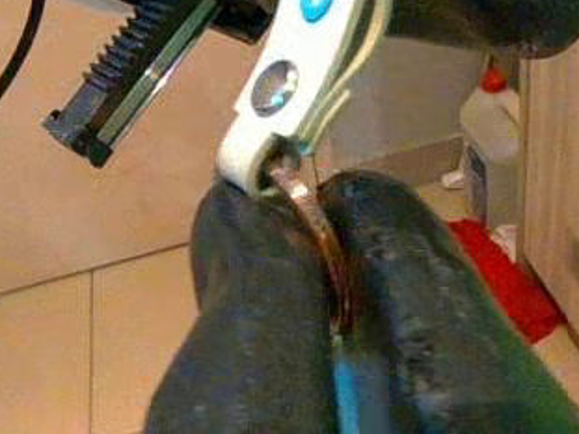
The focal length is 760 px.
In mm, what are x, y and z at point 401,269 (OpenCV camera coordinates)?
(11, 5, 75)

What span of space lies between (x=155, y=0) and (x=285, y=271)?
0.09 metres

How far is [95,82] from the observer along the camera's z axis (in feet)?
0.47

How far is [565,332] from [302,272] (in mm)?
1051

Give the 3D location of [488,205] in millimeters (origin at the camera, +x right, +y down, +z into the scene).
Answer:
(302, -18, 1149)

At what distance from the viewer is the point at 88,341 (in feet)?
3.90

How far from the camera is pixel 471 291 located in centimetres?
7.3

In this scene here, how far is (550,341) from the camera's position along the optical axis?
104.2 cm

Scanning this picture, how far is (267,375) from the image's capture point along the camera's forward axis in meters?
0.06

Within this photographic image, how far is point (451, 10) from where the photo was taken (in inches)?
3.93

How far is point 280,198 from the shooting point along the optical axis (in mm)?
90

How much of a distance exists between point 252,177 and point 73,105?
72 mm

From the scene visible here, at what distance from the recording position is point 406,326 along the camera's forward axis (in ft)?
0.22

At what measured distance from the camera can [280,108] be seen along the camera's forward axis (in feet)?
0.29

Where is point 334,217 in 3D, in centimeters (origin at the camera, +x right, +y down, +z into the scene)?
(0.5, 0.0, 9.1)
